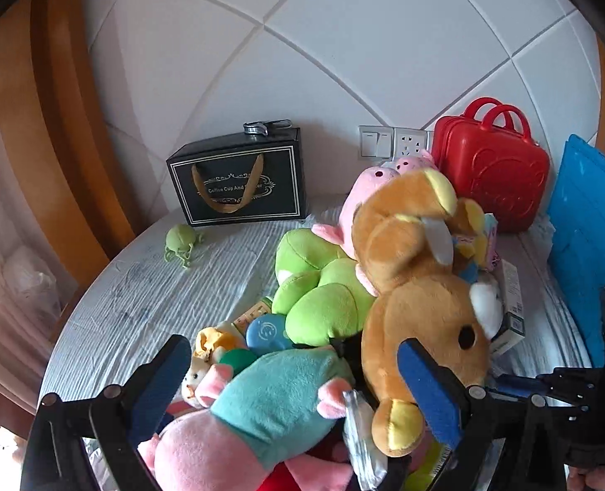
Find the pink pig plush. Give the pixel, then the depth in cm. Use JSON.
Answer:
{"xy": [251, 433], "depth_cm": 12.4}

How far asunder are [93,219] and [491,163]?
965 mm

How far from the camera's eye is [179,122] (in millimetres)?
511

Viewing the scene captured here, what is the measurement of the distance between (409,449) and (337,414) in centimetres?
5.2

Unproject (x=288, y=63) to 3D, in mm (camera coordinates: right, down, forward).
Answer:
(-23, -382, 434)

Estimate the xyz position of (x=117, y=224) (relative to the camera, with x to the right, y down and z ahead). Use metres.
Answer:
(-0.510, -0.070, 0.572)

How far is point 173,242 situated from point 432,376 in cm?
50.9

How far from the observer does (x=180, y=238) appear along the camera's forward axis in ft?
1.555

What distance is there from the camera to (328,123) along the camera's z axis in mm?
519

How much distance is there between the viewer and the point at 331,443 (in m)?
0.166

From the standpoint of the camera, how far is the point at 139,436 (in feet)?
0.163

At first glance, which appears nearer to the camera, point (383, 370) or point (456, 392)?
point (456, 392)

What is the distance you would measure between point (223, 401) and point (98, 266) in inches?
30.10

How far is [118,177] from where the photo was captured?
52.9 centimetres

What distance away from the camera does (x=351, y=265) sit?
10.30 inches

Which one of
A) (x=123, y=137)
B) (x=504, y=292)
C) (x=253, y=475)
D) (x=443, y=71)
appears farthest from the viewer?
(x=123, y=137)

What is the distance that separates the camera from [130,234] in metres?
0.596

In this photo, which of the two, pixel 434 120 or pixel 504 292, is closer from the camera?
pixel 504 292
